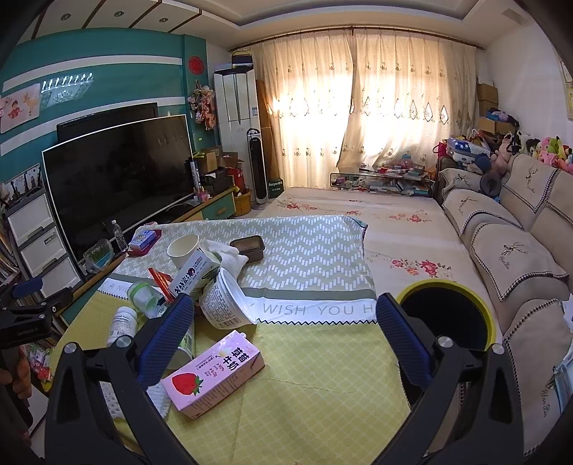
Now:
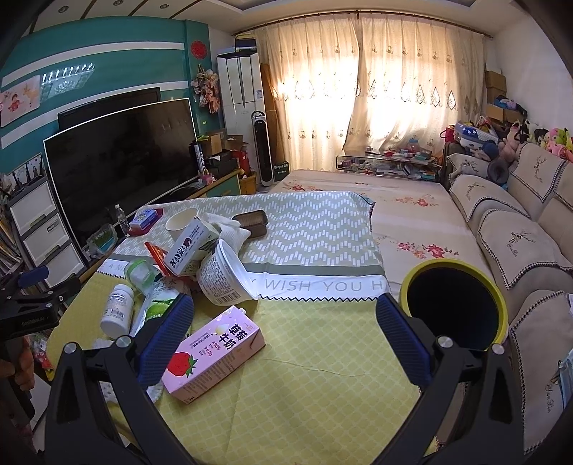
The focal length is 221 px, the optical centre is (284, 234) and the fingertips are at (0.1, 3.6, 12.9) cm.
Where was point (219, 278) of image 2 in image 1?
[221, 305]
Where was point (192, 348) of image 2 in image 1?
[198, 369]
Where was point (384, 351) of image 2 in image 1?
[374, 370]
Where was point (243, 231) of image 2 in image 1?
[241, 258]
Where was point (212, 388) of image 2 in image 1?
[217, 405]
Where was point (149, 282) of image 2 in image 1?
[152, 304]
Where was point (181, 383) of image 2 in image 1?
[189, 401]
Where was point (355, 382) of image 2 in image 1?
[347, 398]
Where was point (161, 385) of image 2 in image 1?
[168, 400]
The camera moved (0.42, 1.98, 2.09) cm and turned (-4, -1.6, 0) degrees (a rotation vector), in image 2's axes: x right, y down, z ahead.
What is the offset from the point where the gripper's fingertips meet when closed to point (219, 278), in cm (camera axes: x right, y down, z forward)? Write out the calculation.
In image 1: (221, 305)
Lens distortion: too large to triangulate
Depth ~ 24.9 cm
Right of the camera ~ -7.7 cm
Down from the camera ~ 5.2 cm
From the fingertips = (right, down, depth) - fingertips = (-7.7, 5.2, 24.9) - (0.1, 3.6, 12.9) = (-7.8, 1.6, 12.0) cm
Between the fingers? no
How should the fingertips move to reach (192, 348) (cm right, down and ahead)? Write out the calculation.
In image 1: (198, 369)
Lens distortion: too large to triangulate
Depth ~ 19.7 cm
Right of the camera ~ -9.8 cm
Down from the camera ~ 12.1 cm
From the fingertips = (right, down, depth) - fingertips = (-9.8, 12.1, 19.7) - (0.1, 3.6, 12.9) = (-9.9, 8.5, 6.8) cm
Between the fingers? no
